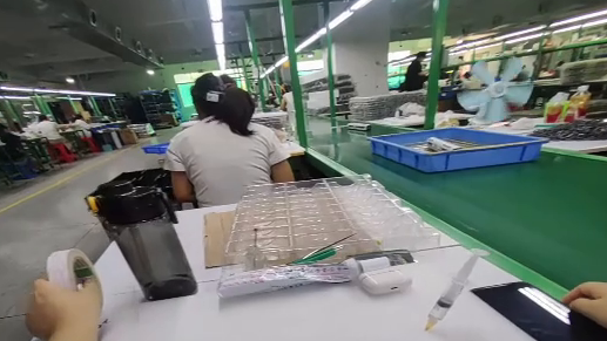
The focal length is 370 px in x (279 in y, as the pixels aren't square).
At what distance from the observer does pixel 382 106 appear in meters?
3.09

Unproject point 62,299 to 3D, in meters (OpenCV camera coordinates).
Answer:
(-0.253, 0.171, 0.344)

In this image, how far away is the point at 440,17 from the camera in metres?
1.85

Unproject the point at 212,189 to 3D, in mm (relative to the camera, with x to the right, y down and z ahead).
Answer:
(-344, 99, 1422)

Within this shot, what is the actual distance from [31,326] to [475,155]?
116.1 cm

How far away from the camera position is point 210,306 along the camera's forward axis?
1.328 feet

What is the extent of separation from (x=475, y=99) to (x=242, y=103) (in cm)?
126.8

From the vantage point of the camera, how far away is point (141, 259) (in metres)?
0.44

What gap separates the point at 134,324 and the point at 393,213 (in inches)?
19.67

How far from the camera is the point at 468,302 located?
0.36 metres

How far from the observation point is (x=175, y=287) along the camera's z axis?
0.47 metres

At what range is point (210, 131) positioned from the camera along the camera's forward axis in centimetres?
144.7

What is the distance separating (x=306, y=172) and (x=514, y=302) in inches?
63.65

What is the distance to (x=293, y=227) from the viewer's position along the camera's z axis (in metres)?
0.65

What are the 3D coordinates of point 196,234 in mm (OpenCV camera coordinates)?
(-215, 164, 725)

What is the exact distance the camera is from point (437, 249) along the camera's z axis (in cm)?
55.2
